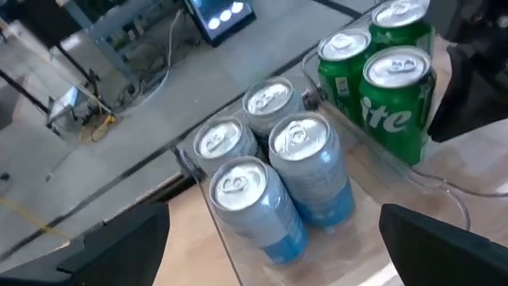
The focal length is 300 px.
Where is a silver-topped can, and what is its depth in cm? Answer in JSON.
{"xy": [306, 153], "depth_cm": 24.8}
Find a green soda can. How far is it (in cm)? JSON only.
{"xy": [400, 28], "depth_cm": 29.4}
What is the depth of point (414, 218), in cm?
9.0
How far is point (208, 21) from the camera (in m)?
2.45
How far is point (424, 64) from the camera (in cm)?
25.5
